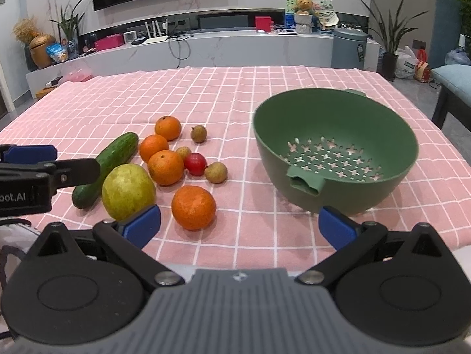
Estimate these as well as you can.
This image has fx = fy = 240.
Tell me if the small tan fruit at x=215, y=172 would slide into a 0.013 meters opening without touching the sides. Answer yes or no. no
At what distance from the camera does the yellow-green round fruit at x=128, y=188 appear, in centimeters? about 22 centimeters
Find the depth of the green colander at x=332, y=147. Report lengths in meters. about 0.34 meters
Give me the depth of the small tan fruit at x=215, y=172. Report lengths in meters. about 0.29 meters
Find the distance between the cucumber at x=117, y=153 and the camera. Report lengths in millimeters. about 316 millimeters
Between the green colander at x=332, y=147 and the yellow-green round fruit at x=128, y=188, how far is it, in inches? about 11 inches
